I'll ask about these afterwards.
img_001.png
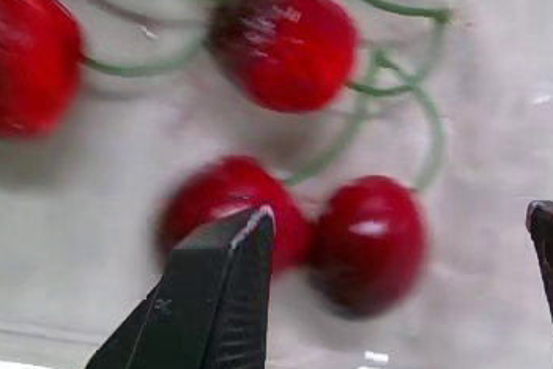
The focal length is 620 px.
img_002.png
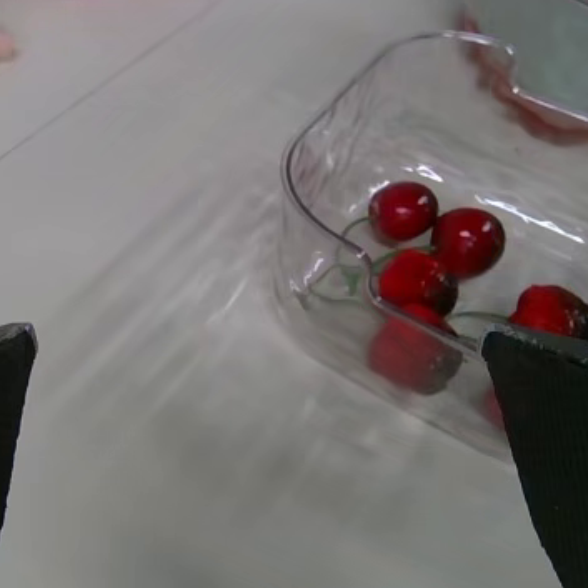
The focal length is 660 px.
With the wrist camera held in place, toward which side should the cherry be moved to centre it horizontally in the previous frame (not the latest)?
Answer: Left
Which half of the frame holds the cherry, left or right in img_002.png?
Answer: Right
